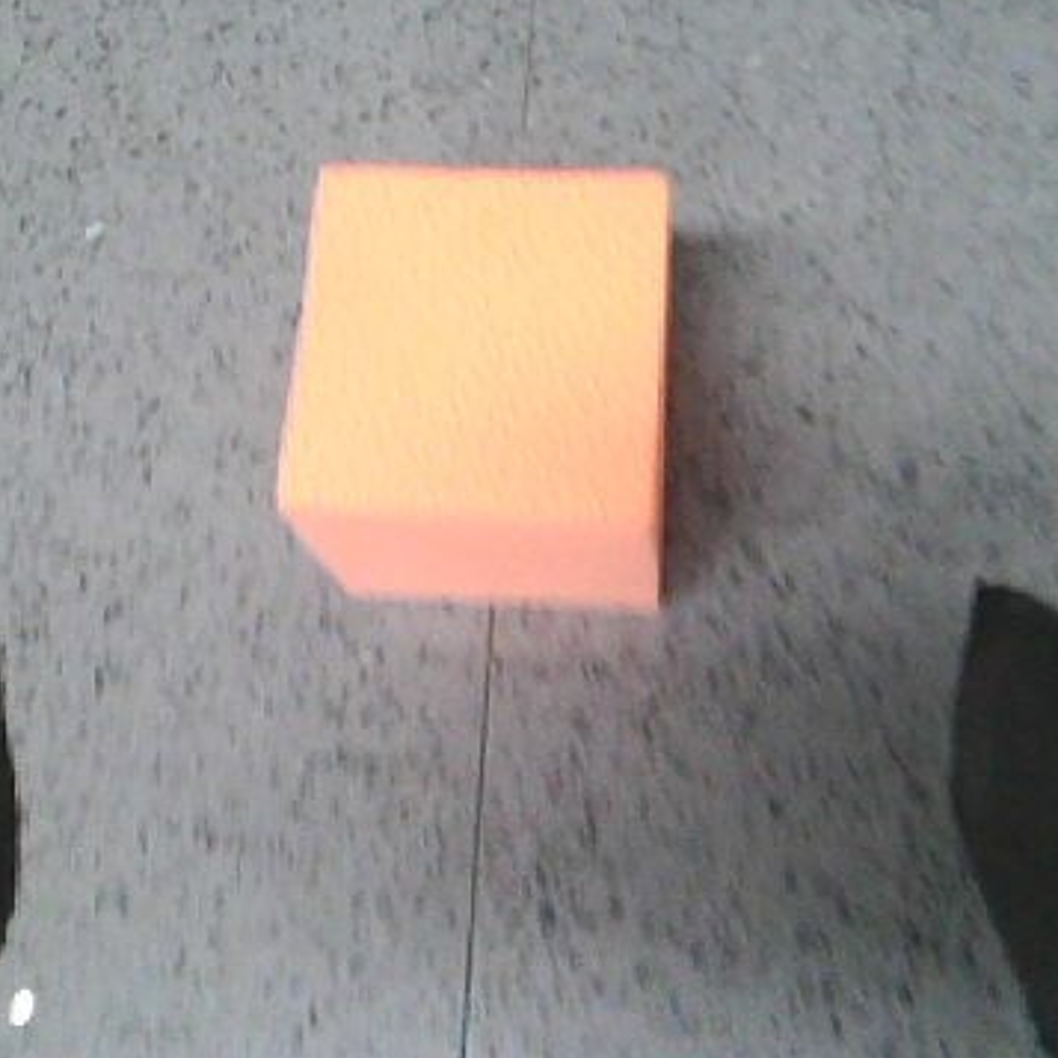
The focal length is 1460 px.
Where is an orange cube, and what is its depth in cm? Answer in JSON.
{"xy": [475, 401], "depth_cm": 23.2}
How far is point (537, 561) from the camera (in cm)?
24.6
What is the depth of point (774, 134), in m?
0.31
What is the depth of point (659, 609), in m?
0.28
